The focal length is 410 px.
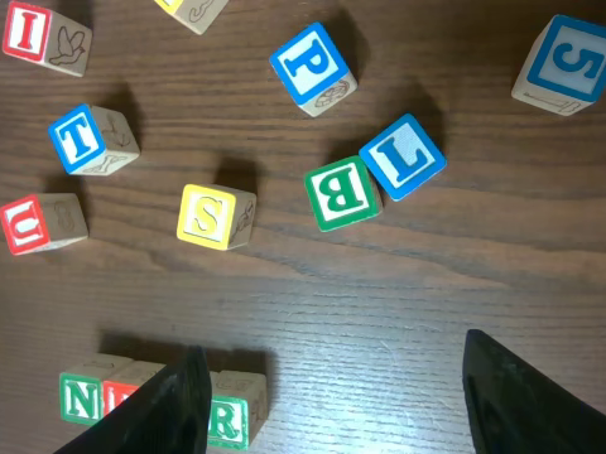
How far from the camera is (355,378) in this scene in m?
0.23

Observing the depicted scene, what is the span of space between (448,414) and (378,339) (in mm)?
55

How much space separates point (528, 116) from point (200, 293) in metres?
0.21

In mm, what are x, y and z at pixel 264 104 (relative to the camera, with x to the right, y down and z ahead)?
(-22, -70, 233)

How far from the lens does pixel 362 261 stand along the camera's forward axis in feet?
0.74

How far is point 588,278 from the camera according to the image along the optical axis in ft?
0.64

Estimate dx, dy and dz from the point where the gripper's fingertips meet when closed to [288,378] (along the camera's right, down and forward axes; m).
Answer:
(-0.013, 0.056, 0.149)

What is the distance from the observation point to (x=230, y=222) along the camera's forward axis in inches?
8.36

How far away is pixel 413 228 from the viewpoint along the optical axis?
0.22 m

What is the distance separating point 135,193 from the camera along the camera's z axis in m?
0.26

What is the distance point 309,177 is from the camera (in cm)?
19.9

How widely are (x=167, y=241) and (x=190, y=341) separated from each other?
0.06 metres

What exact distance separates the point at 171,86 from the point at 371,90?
0.12 m

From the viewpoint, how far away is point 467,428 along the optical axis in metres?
0.22

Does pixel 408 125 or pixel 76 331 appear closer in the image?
pixel 408 125

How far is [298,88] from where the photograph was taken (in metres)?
0.20

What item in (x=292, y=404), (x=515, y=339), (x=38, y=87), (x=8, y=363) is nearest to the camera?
(x=515, y=339)

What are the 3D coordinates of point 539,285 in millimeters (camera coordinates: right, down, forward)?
(121, 30, 202)

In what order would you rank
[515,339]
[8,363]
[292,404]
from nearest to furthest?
1. [515,339]
2. [292,404]
3. [8,363]

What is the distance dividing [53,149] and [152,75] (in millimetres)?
86

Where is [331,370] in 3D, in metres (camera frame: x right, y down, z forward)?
(0.017, 0.083, 0.236)

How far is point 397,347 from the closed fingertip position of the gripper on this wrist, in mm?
142

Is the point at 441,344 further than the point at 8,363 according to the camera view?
No

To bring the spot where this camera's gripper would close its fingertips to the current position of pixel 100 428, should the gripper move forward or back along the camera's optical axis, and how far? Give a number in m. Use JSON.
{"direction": "back", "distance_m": 0.031}

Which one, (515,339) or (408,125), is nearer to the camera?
(408,125)

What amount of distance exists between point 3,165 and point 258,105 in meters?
0.19

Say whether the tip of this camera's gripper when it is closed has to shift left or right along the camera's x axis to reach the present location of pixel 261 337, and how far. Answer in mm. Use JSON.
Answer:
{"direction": "left", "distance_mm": 29}
